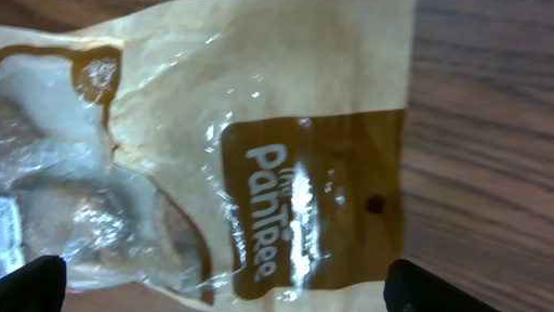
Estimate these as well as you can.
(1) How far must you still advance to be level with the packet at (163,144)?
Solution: 57 millimetres
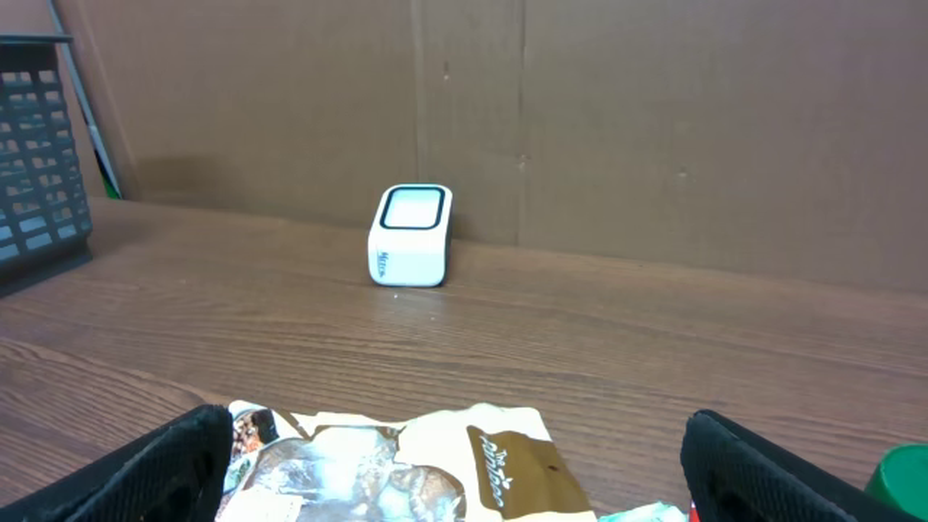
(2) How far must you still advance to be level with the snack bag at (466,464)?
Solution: 133 millimetres
